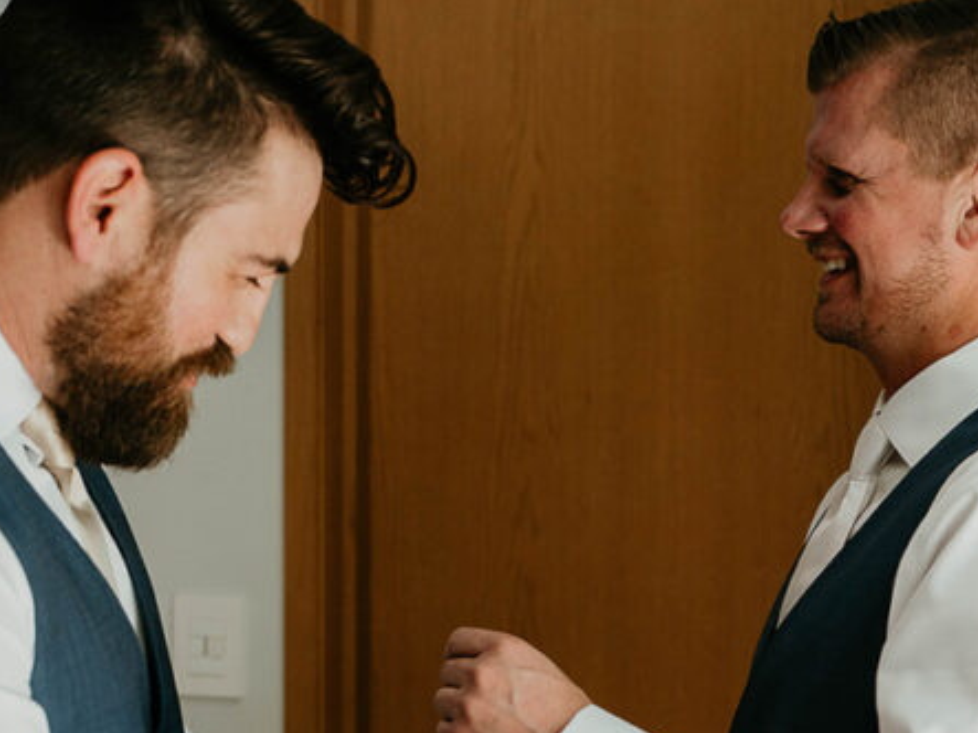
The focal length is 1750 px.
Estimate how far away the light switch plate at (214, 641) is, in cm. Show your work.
Edges: (209, 593), (209, 699)
Actual span ≈ 13.8 cm
Span in pixels = 699 − 593 = 106 px
Distance from the camera = focal length × actual span ÷ span in pixels = 1750 × 13.8 ÷ 106 = 227.8 cm
